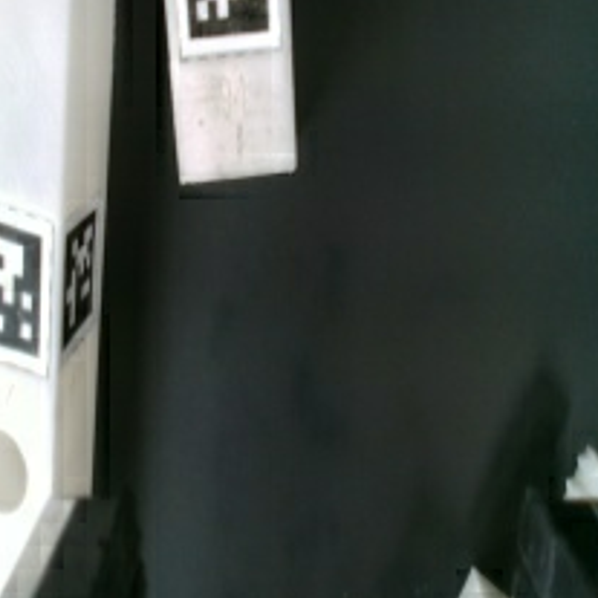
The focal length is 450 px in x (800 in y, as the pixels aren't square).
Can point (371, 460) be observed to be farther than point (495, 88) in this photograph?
Yes

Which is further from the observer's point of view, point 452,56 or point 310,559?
point 310,559

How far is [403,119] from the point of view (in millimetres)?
145

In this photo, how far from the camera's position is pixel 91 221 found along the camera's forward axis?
0.138m

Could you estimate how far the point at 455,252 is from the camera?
0.502 feet

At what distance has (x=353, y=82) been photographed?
0.470ft

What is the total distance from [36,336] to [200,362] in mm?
51

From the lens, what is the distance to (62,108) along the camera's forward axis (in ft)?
0.375

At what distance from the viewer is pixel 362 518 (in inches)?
6.70

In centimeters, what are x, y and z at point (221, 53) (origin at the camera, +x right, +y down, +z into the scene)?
(-1.9, -3.4, 11.3)

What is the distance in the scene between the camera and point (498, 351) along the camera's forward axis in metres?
0.159

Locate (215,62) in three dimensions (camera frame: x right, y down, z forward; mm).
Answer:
(-21, -33, 113)

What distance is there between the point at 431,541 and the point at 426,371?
3.9cm

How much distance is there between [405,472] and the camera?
167 millimetres

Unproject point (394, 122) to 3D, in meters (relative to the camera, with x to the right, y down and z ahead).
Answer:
(0.030, -0.032, 0.145)

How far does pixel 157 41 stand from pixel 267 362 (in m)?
0.068

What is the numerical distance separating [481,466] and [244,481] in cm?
8.6

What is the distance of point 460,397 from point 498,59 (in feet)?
0.213

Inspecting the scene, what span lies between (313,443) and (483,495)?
0.064 m

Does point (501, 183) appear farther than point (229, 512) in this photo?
No

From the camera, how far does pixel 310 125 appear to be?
0.145 metres
